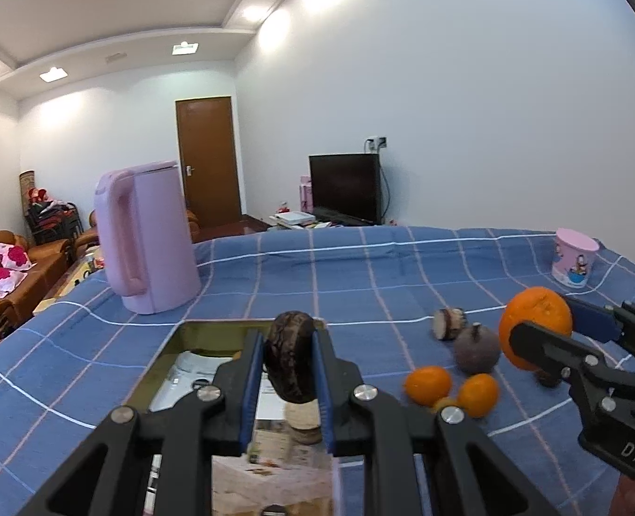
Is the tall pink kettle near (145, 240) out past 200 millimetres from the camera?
yep
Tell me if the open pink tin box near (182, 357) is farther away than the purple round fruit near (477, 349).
yep
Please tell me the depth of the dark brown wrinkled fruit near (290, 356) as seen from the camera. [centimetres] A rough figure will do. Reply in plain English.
The camera is separated from the dark brown wrinkled fruit near (290, 356) by 11 centimetres.
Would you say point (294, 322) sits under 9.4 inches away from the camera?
yep
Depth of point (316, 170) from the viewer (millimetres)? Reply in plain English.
The distance between the lens and point (316, 170) is 2152 millimetres.
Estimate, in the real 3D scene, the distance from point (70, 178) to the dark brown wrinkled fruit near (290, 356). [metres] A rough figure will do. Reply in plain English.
Going straight from point (70, 178) to the dark brown wrinkled fruit near (290, 356) covers 4.48 metres.
